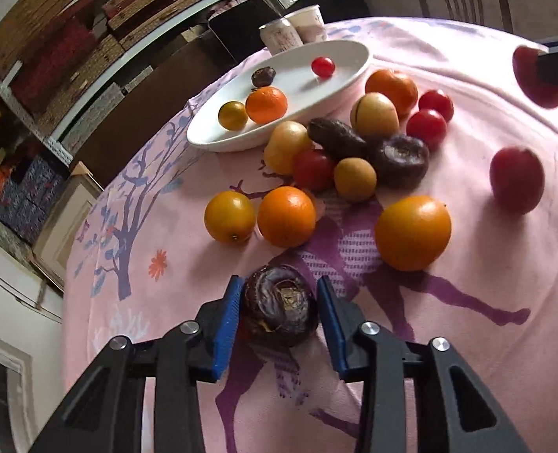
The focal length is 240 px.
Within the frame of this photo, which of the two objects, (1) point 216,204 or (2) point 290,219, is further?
(1) point 216,204

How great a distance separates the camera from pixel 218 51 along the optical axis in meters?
0.90

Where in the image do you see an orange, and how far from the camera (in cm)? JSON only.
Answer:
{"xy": [413, 233], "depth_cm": 9.5}

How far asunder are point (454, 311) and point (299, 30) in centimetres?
47.9

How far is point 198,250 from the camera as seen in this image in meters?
0.20

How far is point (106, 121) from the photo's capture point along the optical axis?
817 millimetres

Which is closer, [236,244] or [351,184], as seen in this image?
[351,184]

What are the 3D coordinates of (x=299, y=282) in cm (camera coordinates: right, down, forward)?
(1.0, 2.8, 11.7)

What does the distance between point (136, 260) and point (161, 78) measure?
3.293 ft

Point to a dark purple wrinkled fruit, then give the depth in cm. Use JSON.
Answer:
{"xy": [280, 311], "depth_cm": 10.7}

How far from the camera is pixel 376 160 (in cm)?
13.8

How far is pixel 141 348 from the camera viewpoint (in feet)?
0.23

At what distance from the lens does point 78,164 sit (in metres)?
0.79

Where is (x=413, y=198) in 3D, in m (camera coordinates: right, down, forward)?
(0.065, -0.014, 0.104)

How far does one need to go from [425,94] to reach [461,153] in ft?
0.18

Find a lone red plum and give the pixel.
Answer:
(516,179)

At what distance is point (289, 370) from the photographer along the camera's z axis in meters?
0.11

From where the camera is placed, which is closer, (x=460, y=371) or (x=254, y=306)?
(x=460, y=371)

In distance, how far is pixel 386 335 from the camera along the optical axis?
0.233 ft

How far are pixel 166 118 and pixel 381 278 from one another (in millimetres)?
1142
